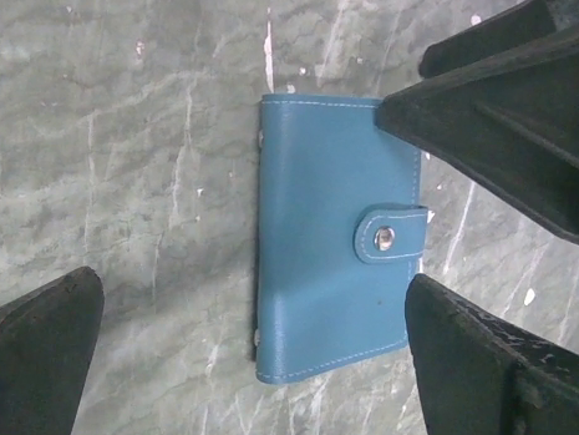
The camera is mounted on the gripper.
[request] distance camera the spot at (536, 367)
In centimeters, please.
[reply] ~8.4 cm.
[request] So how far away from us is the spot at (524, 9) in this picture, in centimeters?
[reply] ~20.2 cm.
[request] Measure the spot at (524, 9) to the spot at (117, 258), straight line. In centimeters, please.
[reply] ~17.3 cm.
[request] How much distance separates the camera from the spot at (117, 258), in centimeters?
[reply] ~17.4 cm.
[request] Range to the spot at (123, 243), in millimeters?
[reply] ~174 mm.
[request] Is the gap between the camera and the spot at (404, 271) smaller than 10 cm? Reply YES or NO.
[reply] NO.
